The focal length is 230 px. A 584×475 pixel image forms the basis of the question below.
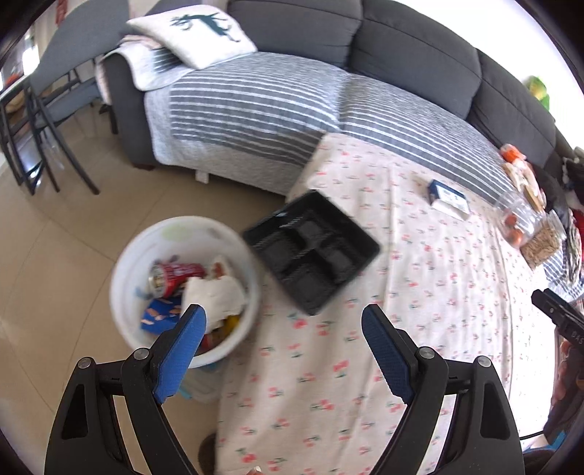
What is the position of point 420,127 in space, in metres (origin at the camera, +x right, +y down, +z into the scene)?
(0.331, -0.291, 0.418)

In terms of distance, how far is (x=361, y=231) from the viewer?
244mm

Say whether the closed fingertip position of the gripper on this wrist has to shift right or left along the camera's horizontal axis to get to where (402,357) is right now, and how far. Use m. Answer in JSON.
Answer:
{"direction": "right", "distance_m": 0.043}

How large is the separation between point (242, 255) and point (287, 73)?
52.7 centimetres

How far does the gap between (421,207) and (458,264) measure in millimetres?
117

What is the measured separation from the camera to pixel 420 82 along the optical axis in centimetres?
59.0

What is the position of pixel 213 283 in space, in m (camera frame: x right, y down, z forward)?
(-0.092, 0.047, 0.274)

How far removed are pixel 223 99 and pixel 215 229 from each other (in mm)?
369

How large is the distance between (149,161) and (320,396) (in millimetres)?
874

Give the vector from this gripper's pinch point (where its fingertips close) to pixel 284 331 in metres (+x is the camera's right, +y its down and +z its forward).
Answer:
(-0.001, 0.049, 0.079)

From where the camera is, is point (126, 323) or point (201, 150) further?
point (201, 150)

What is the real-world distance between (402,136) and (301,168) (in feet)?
0.854

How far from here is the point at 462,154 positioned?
396mm

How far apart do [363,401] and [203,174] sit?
697 mm

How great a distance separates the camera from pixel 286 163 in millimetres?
531

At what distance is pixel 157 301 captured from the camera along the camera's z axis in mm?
275

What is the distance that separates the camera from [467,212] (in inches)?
12.53

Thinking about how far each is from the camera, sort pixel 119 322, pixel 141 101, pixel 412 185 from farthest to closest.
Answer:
pixel 141 101 → pixel 412 185 → pixel 119 322

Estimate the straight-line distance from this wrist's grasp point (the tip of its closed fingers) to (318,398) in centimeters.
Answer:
11.8

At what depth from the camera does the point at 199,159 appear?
1.936 feet

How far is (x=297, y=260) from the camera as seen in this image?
23.6 centimetres

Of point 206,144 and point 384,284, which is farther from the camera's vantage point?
point 206,144

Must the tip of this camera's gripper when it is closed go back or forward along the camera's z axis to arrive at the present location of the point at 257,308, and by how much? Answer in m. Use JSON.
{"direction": "forward", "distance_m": 0.103}

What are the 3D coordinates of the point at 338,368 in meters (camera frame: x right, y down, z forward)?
(0.051, 0.117, 0.189)

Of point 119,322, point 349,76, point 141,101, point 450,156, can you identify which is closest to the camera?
point 119,322

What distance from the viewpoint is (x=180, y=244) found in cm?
30.8

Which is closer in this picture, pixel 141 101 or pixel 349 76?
pixel 141 101
